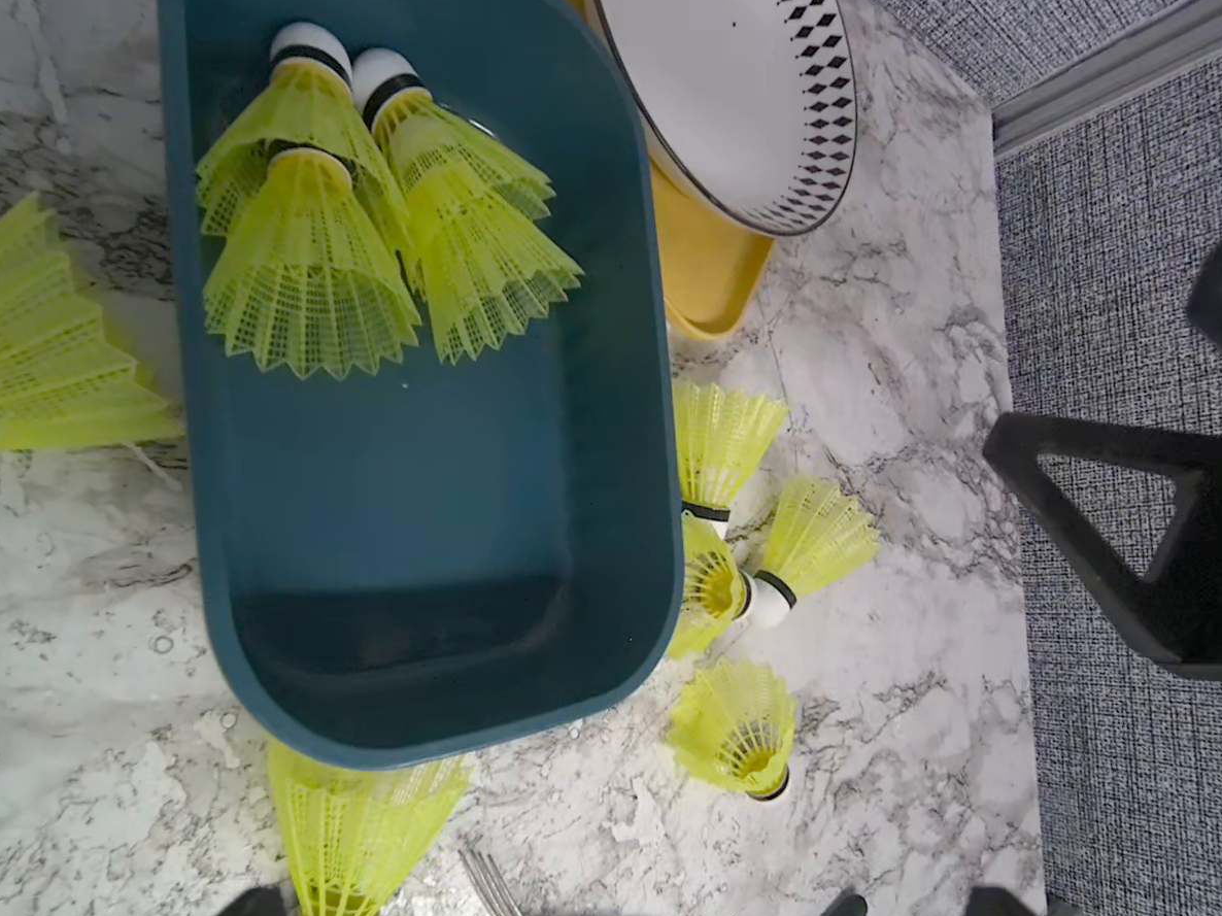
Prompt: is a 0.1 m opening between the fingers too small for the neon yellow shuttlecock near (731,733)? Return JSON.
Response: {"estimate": false}

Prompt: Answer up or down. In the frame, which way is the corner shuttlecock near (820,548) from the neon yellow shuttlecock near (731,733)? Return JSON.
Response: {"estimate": "up"}

